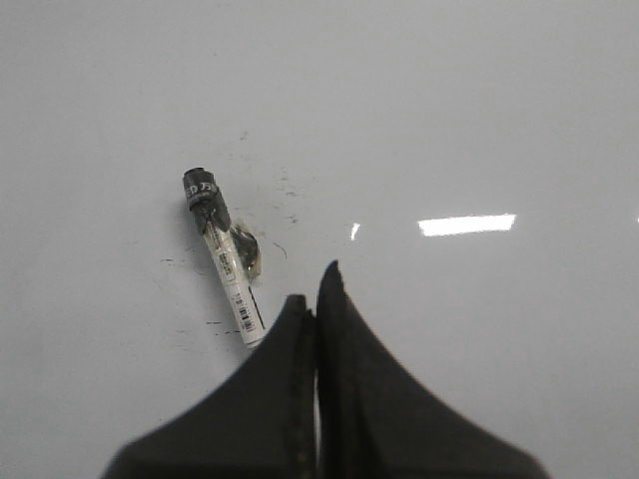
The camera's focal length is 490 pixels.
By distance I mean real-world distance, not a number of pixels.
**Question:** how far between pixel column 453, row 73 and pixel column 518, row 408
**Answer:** About 0.222 m

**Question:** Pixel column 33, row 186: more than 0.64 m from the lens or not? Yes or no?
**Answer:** No

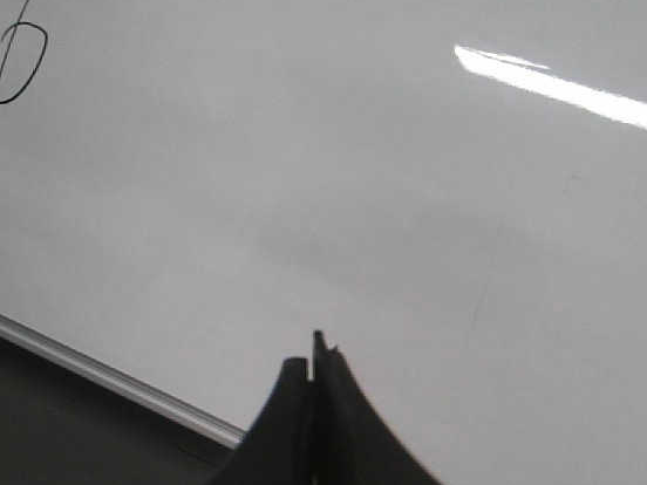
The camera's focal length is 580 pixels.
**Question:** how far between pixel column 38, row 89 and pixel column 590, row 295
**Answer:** About 0.376 m

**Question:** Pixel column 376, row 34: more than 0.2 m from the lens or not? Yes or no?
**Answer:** Yes

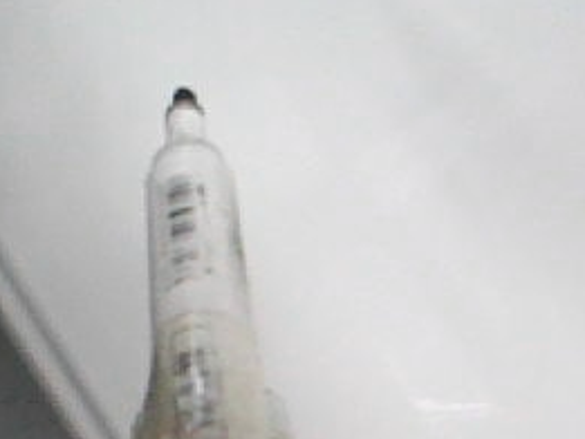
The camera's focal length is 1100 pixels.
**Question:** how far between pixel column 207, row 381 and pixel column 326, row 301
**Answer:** About 0.198 m

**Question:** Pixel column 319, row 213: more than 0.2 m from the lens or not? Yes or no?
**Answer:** Yes

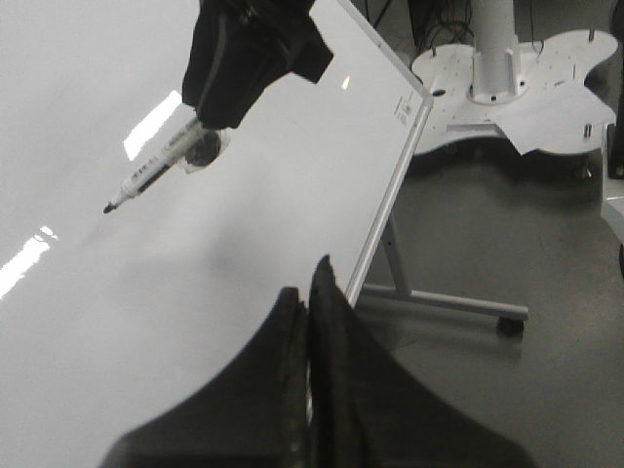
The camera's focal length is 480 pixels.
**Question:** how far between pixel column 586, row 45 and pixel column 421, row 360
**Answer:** About 1.449 m

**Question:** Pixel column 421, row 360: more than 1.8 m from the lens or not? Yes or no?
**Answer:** No

